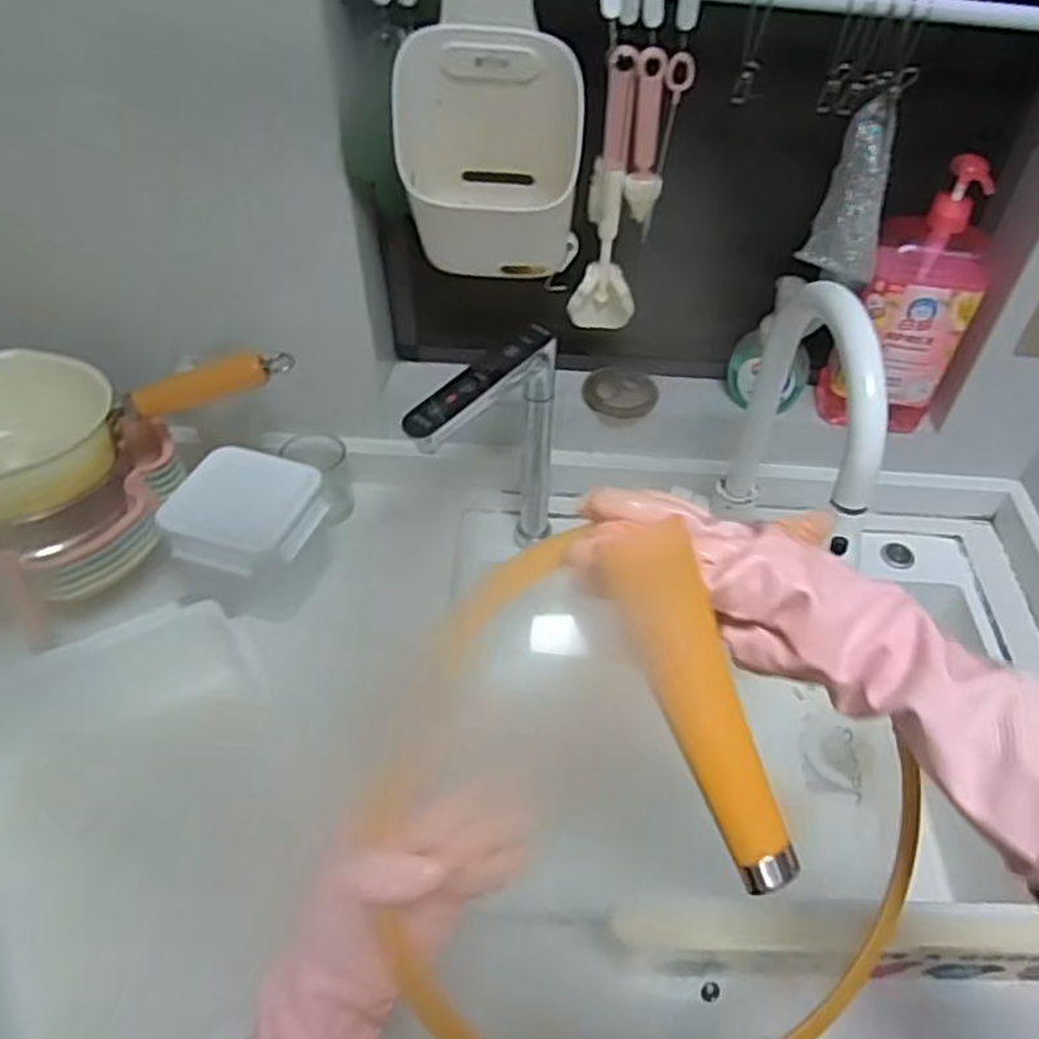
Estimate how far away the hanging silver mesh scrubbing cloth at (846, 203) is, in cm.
71.7
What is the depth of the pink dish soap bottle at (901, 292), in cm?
80.8
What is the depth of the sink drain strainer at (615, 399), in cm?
88.6
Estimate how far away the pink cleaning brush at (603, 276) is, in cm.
73.2
